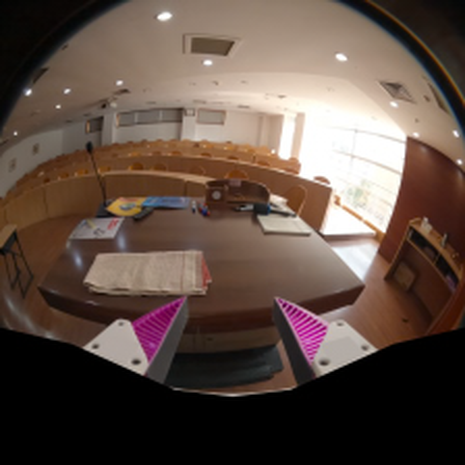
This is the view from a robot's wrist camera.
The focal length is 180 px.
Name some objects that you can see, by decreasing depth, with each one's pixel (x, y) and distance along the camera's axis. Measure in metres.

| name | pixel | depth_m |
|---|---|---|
| wooden chair | [237, 173] | 3.085 |
| wooden chair | [295, 198] | 2.521 |
| blue booklet | [152, 202] | 1.000 |
| white notebook | [272, 223] | 0.929 |
| yellow booklet | [123, 206] | 0.915 |
| black remote control | [144, 212] | 0.854 |
| black gooseneck microphone | [102, 212] | 0.794 |
| folded beige towel | [154, 272] | 0.499 |

